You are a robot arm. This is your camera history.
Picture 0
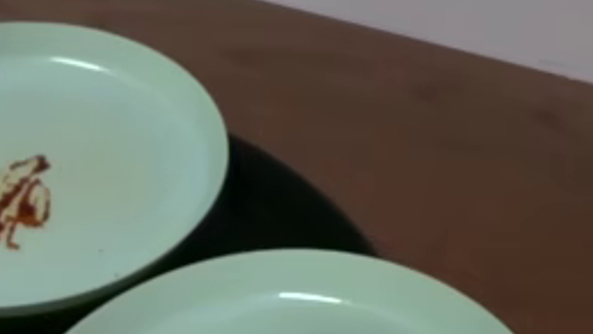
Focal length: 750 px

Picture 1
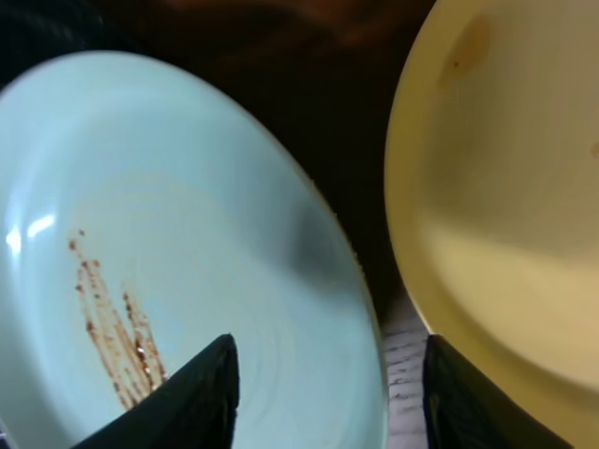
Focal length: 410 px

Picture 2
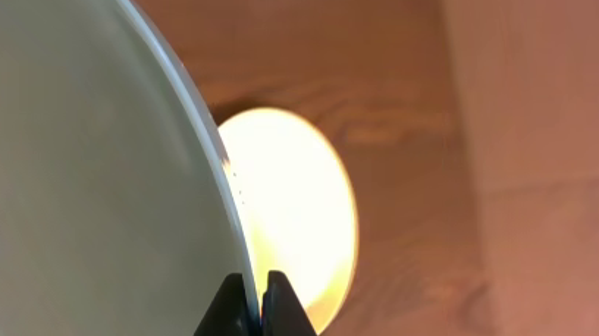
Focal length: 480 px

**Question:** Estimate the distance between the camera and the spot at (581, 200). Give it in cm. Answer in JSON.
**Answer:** {"answer_cm": 62.2}

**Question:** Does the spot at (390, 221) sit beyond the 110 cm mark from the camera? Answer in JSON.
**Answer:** {"answer": false}

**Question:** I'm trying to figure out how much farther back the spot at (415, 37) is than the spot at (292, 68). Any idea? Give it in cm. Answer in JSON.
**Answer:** {"answer_cm": 19.4}

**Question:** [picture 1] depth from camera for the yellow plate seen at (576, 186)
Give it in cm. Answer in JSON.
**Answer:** {"answer_cm": 12.8}

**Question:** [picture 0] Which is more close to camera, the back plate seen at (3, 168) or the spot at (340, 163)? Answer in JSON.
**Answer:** {"answer": "back plate seen at (3, 168)"}

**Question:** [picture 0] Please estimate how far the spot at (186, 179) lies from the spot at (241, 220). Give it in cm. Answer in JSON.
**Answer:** {"answer_cm": 3.5}

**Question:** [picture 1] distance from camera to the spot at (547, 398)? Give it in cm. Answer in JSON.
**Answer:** {"answer_cm": 13.4}

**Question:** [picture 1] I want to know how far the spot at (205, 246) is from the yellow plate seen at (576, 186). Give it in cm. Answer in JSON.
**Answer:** {"answer_cm": 13.0}

